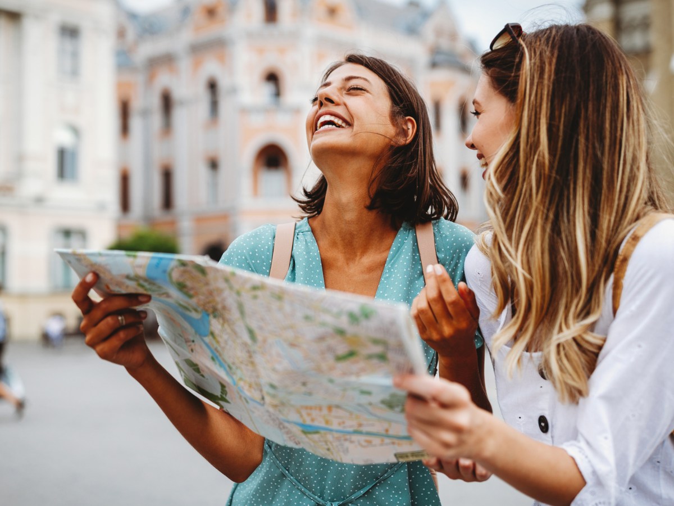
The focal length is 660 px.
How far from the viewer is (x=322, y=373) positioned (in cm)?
125

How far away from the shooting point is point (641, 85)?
5.11 ft

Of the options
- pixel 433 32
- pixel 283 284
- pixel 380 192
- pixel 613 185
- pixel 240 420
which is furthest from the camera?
pixel 433 32

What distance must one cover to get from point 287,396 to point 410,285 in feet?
2.50

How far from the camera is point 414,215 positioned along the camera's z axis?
2240 mm

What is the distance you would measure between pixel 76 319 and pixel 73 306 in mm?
522

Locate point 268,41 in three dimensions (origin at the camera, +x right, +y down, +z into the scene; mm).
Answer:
(-2747, -8489, 26578)

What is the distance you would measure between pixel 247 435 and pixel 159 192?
2888 centimetres

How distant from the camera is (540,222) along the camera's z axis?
4.84ft

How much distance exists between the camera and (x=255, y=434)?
1956mm

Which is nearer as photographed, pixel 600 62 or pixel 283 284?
pixel 283 284

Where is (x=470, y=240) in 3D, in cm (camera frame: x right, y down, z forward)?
(43, -4, 213)

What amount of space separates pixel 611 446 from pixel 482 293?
0.56 metres

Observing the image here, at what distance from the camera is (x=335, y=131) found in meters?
2.14

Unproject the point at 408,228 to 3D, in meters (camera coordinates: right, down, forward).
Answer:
(0.24, -0.08, 2.19)

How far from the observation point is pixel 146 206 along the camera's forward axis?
98.7ft

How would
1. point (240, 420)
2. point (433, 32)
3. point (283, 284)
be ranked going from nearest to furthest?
point (283, 284), point (240, 420), point (433, 32)

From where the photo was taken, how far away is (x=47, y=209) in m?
23.2

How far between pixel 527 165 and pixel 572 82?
206 mm

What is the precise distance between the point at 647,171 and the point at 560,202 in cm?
23

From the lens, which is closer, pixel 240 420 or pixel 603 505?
pixel 603 505

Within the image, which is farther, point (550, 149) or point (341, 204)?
point (341, 204)

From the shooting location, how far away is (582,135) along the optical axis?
1458mm
